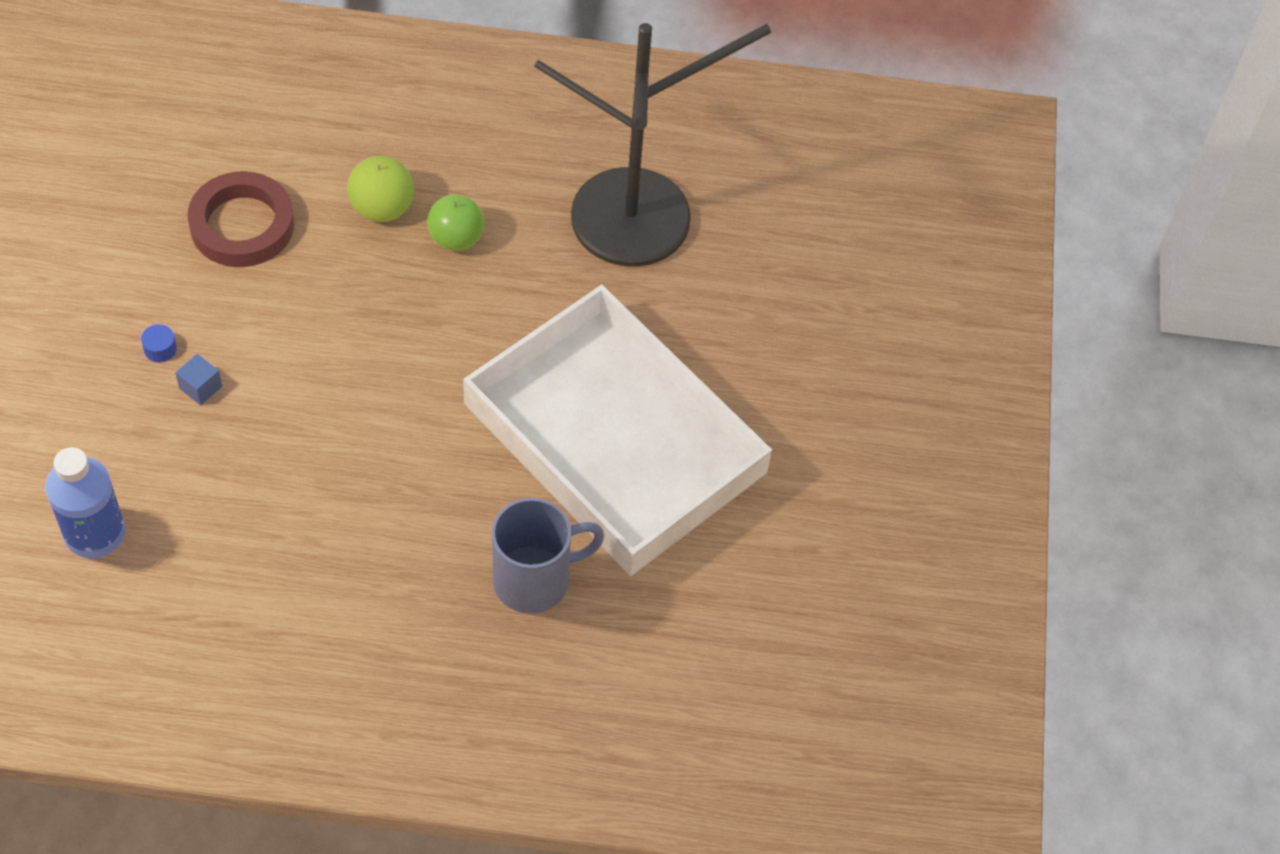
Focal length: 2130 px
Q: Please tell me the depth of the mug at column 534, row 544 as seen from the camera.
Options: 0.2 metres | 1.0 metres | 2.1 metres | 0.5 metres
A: 2.1 metres
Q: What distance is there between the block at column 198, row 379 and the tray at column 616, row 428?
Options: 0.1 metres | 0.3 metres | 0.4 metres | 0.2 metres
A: 0.4 metres
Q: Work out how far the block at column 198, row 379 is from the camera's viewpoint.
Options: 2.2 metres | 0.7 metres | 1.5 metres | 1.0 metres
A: 2.2 metres
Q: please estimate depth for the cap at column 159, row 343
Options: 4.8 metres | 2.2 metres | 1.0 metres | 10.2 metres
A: 2.2 metres
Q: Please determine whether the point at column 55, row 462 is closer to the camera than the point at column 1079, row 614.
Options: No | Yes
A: Yes
